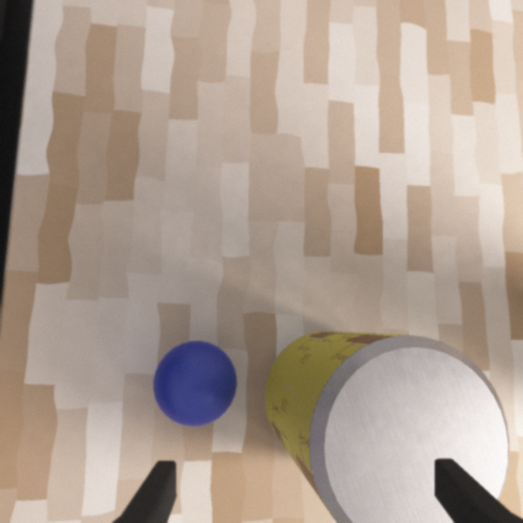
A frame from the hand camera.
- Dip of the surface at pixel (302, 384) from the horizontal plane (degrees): 90 degrees
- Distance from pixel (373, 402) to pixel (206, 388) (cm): 8.7 centimeters
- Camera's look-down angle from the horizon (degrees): 79 degrees
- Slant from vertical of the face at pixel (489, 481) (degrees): 90 degrees
